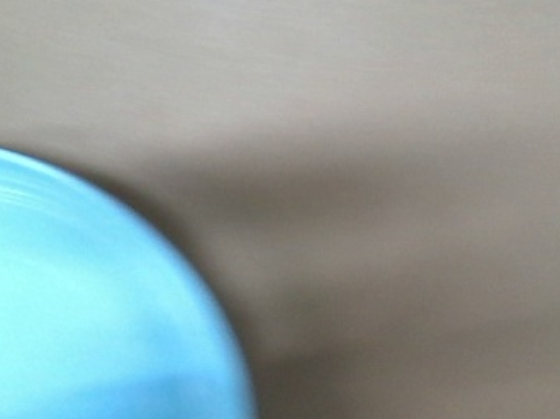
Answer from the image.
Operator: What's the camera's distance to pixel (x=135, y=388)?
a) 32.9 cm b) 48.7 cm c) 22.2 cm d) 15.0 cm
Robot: c
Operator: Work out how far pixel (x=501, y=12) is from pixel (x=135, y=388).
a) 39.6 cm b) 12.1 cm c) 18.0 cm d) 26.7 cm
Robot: c
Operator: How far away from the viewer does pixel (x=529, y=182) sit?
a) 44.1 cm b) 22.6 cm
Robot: b
